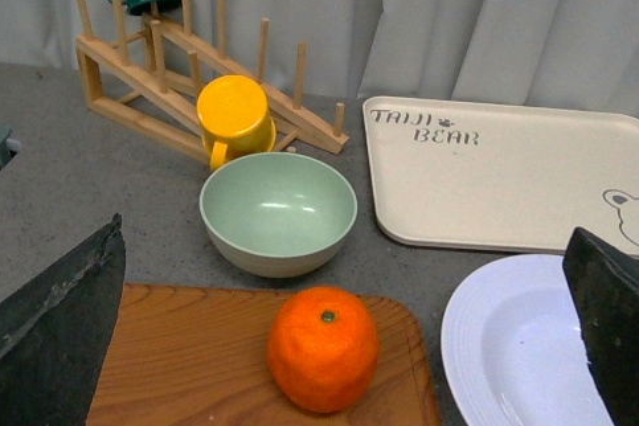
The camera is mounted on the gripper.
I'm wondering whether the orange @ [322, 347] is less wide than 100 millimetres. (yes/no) Yes
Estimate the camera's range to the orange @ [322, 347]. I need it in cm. About 32.1 centimetres.
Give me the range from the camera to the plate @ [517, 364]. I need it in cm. 39.6 centimetres or so.
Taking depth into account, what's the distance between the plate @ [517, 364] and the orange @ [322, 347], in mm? It's about 175 millimetres.
